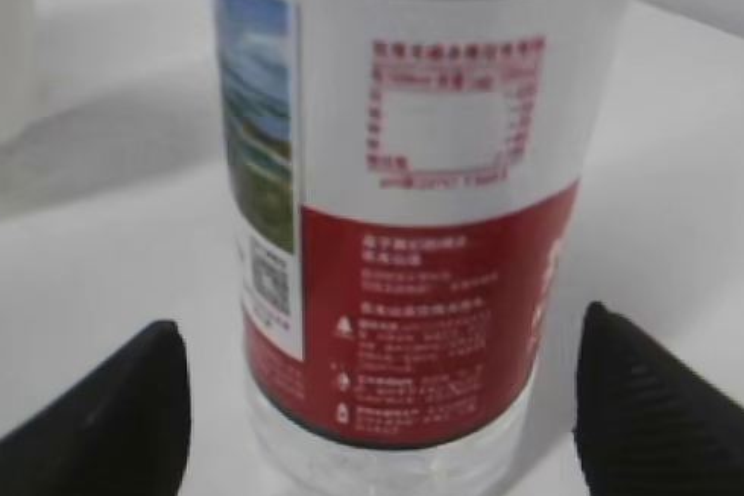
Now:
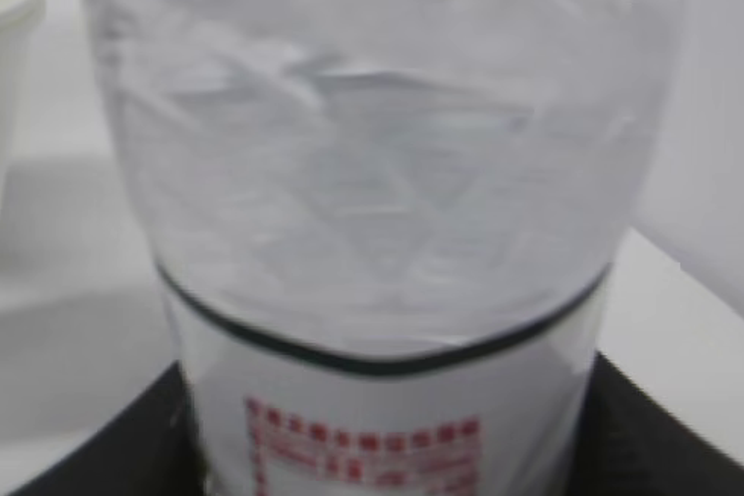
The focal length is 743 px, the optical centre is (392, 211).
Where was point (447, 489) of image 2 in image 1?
moved
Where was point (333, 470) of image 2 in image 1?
moved
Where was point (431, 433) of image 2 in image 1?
moved
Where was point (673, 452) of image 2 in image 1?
on the gripper
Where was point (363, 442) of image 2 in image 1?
moved
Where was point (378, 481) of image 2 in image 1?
moved
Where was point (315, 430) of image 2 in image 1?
moved
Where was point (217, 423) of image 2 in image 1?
on the gripper
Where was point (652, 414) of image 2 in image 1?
on the gripper
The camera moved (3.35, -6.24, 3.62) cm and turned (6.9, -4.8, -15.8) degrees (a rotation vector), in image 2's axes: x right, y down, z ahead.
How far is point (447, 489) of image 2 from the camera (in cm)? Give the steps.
In image 1: it moved, so can't triangulate
Depth by eye: about 7.2 cm
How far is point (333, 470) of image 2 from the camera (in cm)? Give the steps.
In image 1: it moved, so can't triangulate
Depth by eye: about 6.9 cm
